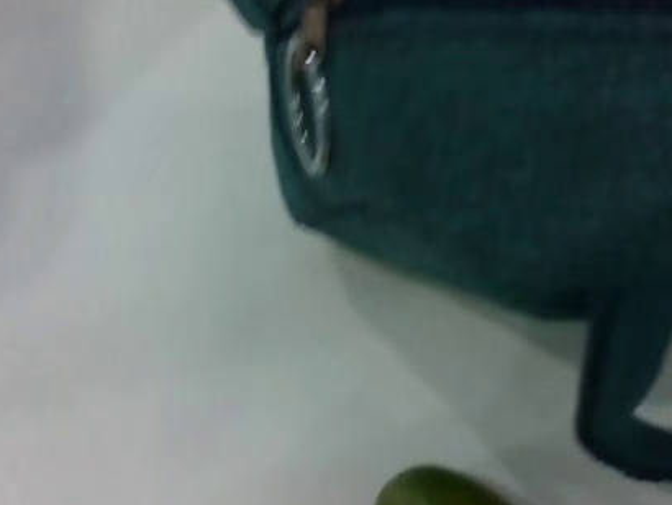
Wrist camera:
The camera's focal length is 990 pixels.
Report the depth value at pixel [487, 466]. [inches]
12.3 inches
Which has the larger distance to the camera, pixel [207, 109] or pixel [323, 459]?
Pixel [207, 109]
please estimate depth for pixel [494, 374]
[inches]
12.9 inches
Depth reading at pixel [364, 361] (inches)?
13.2 inches
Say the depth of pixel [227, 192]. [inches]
14.7 inches
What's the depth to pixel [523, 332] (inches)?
13.1 inches
